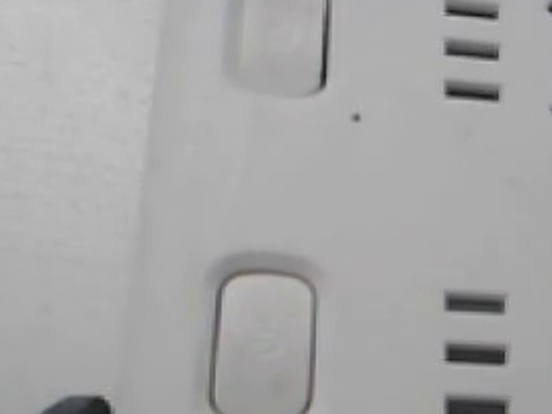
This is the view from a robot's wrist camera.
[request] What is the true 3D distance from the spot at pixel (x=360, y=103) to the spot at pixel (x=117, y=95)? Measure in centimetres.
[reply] Approx. 4.6 cm.
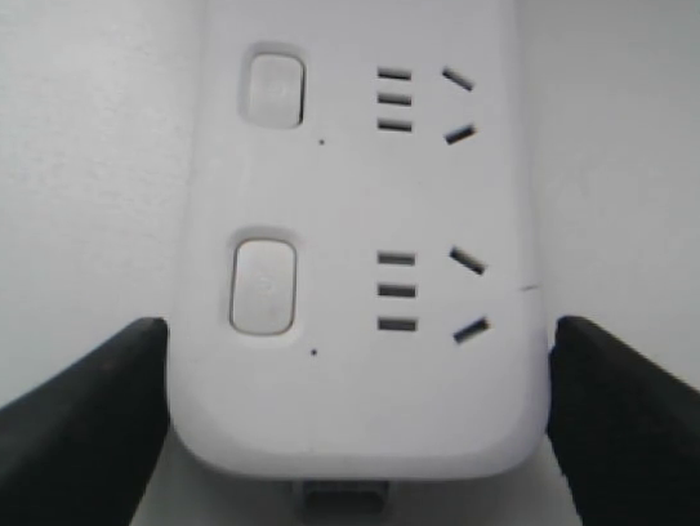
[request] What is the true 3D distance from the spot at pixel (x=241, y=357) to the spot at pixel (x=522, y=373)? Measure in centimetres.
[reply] Approx. 4.7 cm.
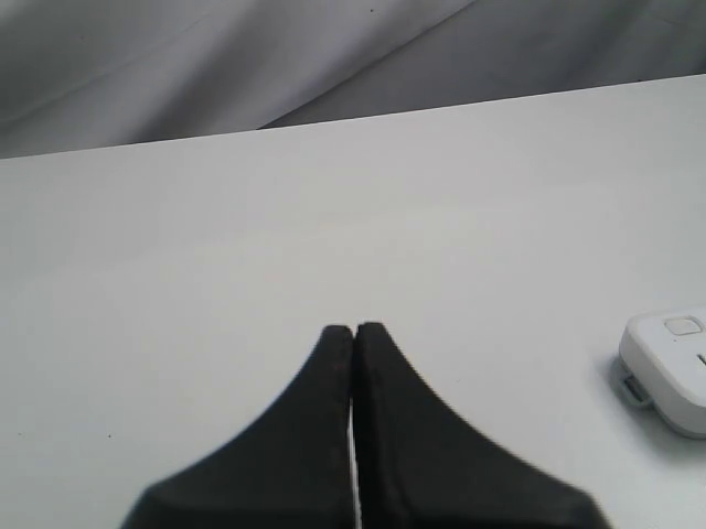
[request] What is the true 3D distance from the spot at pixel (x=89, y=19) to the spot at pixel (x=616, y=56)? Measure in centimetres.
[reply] Approx. 88.3 cm.
